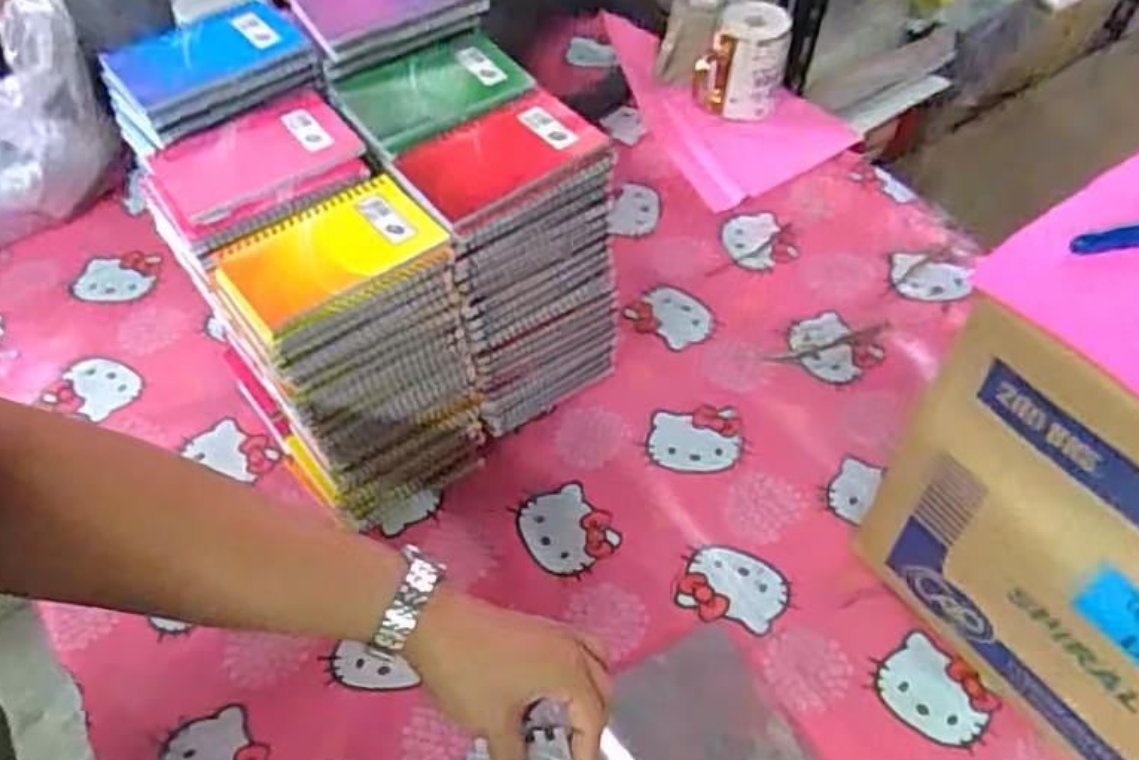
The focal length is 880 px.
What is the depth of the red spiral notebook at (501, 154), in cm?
61.2
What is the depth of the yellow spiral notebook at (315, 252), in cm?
57.1
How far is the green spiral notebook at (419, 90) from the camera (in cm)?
66.5
